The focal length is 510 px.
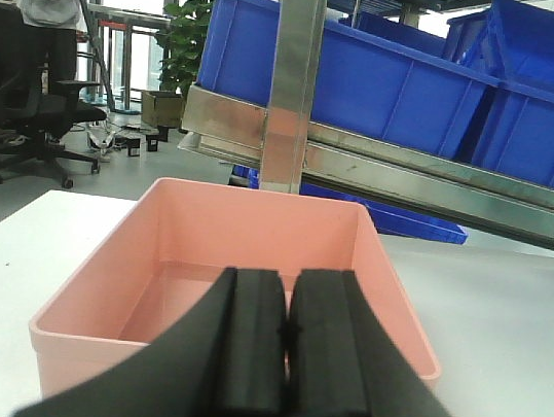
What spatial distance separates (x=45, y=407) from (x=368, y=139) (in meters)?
0.768

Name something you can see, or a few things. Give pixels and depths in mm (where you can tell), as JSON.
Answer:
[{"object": "pink box", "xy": [260, 248], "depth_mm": 576}, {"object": "standing person", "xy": [54, 22]}]

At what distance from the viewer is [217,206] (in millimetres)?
563

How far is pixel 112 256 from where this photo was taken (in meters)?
0.409

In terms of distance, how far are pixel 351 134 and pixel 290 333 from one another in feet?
2.379

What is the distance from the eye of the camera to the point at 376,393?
74 mm

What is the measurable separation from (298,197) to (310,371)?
0.477 meters

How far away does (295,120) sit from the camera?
2.429 feet

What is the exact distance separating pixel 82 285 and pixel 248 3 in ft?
1.760

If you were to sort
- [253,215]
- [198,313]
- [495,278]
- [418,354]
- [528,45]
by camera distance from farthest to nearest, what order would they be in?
1. [528,45]
2. [495,278]
3. [253,215]
4. [418,354]
5. [198,313]

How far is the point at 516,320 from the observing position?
608mm

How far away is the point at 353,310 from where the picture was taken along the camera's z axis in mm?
97

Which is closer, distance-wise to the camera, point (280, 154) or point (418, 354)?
point (418, 354)

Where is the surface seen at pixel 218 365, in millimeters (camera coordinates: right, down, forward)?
(-9, 24, 80)

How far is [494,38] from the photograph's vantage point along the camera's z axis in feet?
2.895

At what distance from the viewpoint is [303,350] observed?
0.085m

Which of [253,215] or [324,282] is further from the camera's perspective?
[253,215]

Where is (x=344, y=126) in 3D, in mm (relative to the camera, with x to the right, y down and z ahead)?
(109, -133, 814)
